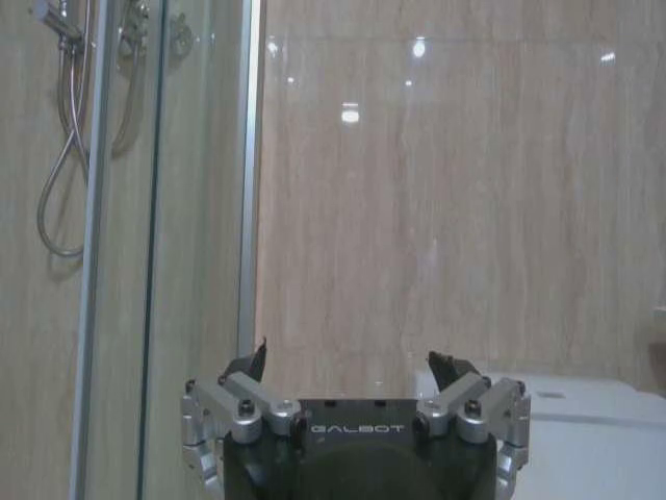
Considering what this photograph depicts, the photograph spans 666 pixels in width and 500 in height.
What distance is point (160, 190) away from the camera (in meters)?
0.449

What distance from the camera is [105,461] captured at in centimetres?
38.2

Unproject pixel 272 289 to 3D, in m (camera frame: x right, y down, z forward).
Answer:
(-0.148, 0.063, 0.797)

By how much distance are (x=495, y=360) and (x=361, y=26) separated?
27.57 inches

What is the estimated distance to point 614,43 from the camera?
834 millimetres

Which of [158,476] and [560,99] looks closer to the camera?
[158,476]

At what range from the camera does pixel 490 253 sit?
0.803 metres

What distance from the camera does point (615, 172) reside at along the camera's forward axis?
80.3 centimetres

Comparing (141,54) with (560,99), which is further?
(560,99)

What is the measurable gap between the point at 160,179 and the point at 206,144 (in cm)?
17.9

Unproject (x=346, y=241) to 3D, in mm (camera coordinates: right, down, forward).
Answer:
(26, -22, 809)

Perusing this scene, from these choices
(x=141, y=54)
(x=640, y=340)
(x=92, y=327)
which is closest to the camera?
(x=92, y=327)

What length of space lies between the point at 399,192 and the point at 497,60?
14.22 inches

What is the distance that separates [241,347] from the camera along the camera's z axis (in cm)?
78.0

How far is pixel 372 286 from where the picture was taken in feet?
2.607

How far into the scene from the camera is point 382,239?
80.7cm

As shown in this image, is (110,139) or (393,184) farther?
(393,184)

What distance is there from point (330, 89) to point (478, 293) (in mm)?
521

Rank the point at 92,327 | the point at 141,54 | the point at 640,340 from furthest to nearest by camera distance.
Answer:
the point at 640,340 → the point at 141,54 → the point at 92,327

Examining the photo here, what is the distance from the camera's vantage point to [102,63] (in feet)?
1.310

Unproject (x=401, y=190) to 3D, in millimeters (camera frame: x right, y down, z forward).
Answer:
(161, -115, 820)

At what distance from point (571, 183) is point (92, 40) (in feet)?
4.055

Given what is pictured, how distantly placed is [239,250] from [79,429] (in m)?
0.439
